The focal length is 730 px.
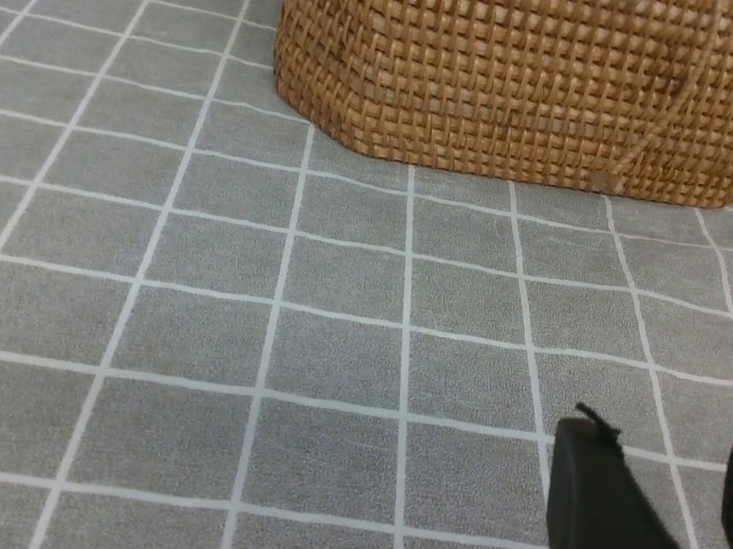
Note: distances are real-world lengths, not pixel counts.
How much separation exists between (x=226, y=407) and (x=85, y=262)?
0.254 ft

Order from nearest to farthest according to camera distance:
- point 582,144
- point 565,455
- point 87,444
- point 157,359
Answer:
point 565,455 < point 87,444 < point 157,359 < point 582,144

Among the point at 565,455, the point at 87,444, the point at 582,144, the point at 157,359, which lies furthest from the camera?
the point at 582,144

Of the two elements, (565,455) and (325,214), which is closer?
(565,455)

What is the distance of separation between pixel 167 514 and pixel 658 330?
0.660 ft

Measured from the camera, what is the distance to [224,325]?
0.253 m

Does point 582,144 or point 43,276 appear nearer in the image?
point 43,276

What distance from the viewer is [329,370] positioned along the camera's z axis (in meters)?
0.248

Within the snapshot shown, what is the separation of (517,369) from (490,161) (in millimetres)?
112

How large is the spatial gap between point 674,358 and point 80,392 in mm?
217

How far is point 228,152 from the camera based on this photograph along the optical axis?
31.8 cm

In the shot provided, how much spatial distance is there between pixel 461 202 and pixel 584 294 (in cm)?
6.8

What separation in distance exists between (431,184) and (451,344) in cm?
9.4

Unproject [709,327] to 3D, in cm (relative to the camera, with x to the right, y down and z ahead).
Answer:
(14.4, 2.2, 30.2)

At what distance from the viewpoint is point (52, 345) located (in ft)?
0.766

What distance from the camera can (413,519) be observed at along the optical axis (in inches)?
8.51

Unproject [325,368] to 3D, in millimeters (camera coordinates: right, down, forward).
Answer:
(-14, 32, 249)

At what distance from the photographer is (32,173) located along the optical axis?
28.5 centimetres

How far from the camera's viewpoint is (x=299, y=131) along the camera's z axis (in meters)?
0.339

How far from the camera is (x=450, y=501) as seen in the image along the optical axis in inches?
8.77

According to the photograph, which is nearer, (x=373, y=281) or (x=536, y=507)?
(x=536, y=507)

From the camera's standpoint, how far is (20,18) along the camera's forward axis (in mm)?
357

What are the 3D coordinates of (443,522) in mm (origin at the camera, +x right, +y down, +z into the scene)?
(23, 75, 217)
